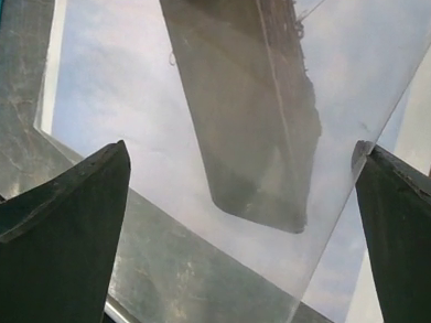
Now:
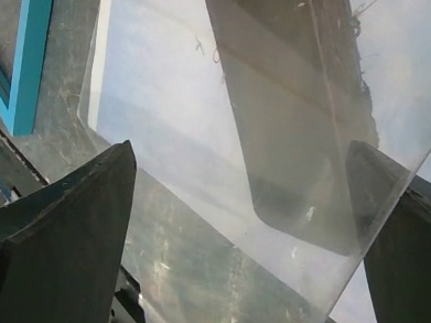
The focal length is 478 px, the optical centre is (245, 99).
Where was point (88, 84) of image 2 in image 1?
[41, 90]
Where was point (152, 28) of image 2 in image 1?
[108, 33]
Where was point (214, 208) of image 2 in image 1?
[171, 202]
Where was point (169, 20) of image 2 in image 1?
[125, 26]
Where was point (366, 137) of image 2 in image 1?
[310, 126]
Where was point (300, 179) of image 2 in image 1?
[252, 168]
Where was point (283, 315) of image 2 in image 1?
[239, 295]
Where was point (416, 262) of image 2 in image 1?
on the gripper
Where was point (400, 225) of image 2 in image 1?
on the gripper
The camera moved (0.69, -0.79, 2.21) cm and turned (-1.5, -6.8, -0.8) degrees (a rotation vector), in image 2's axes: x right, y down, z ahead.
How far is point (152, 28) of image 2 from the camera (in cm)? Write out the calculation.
Same point in image 1: (108, 33)
Lens distortion: small
Without the rotation = (108, 33) rotated by (1.5, 6.8, 0.8) degrees = (168, 21)
Shift in x = 168 - 152 = 16 px
Pixels from centre = 168 - 245 = -77 px
Depth = (focal length * move right - pixels from centre * move ahead) / shift = (478 * 0.69 - (-77) * 2.21) / 16 = (329.82 - (-170.17)) / 16 = 499.99 / 16 = 31.2 cm
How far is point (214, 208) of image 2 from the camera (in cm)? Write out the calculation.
Same point in image 1: (171, 202)
Lens distortion: small
Without the rotation = (171, 202) rotated by (1.5, 6.8, 0.8) degrees = (227, 187)
Shift in y = 187 - 208 = -21 px
Pixels from centre = 187 - 99 = 88 px
Depth = (focal length * move down - pixels from centre * move ahead) / shift = (478 * (-0.79) - 88 * 2.21) / (-21) = (-377.62 - 194.48) / (-21) = -572.1 / (-21) = 27.2 cm
